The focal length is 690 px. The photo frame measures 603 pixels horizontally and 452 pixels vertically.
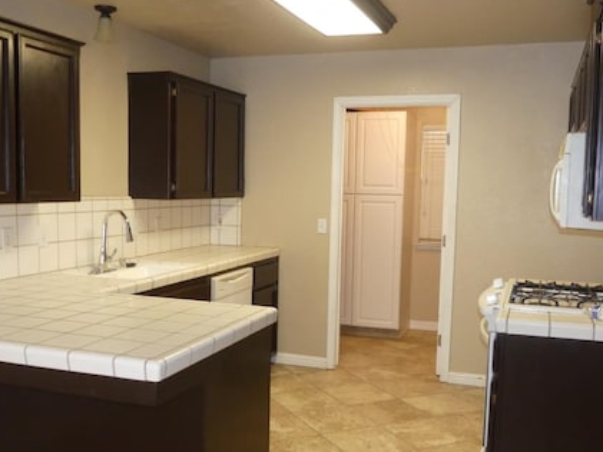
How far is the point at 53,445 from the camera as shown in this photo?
2.41m

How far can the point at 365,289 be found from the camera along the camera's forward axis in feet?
21.1

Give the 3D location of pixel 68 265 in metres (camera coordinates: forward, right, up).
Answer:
(3.77, -1.30, -0.22)

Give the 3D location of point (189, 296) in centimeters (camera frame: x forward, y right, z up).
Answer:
(399, -65, -42)

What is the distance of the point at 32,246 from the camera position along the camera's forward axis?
138 inches

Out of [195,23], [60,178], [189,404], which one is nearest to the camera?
[189,404]

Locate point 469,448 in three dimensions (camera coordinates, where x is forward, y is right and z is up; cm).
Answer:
(373, 91, -122)

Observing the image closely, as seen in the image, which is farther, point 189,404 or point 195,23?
point 195,23

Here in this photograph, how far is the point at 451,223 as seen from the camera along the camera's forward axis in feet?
16.0

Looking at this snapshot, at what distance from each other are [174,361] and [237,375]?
52cm

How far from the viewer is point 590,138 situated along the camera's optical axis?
103 inches

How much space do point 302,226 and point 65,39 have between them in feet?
8.33

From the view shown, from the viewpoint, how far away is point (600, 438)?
2.60m

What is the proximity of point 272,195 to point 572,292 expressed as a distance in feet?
8.47

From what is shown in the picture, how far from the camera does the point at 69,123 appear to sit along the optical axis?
10.8ft

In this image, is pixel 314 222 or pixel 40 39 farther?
pixel 314 222

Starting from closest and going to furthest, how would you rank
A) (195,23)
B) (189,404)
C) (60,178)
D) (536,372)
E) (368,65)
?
(189,404) < (536,372) < (60,178) < (195,23) < (368,65)

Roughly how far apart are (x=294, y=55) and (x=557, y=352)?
330 cm

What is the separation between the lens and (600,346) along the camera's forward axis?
258 cm

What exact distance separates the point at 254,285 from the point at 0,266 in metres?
1.96

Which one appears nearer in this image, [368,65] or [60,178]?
[60,178]

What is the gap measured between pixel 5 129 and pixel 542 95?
11.2 ft

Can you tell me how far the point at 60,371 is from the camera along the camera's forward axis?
2.01m
